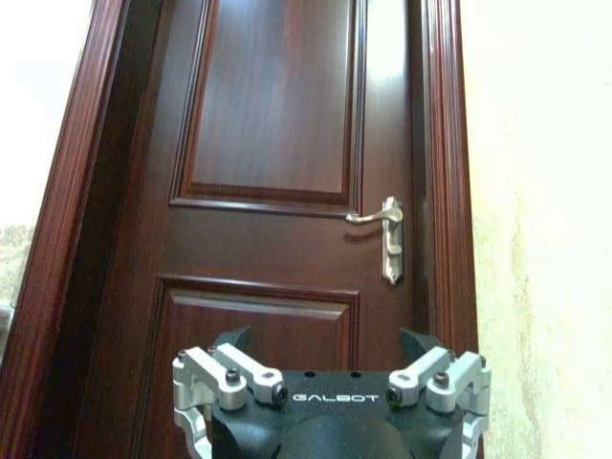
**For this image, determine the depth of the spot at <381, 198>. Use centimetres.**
71.4 cm

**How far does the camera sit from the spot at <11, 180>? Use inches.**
25.9 in

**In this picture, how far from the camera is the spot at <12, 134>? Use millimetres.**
684 mm

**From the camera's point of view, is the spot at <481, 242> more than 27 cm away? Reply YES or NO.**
YES

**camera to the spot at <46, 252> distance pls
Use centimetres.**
59.8 cm

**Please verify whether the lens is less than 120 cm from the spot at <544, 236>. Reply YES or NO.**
YES

